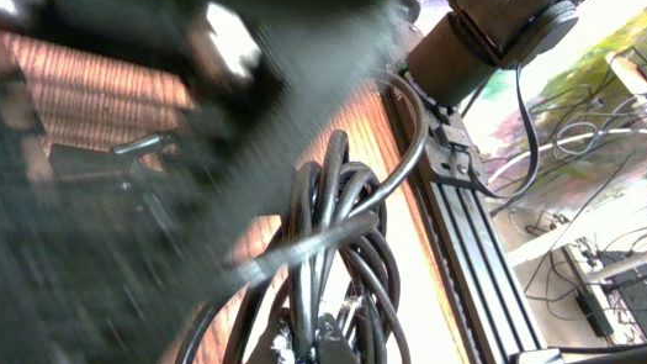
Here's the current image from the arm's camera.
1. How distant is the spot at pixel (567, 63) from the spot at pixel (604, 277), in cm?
136.0 cm
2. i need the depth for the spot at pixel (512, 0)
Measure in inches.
10.3 in
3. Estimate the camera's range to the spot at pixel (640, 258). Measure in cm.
202.0 cm
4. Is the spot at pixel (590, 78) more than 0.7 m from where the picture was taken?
yep
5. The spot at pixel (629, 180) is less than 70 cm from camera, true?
nope
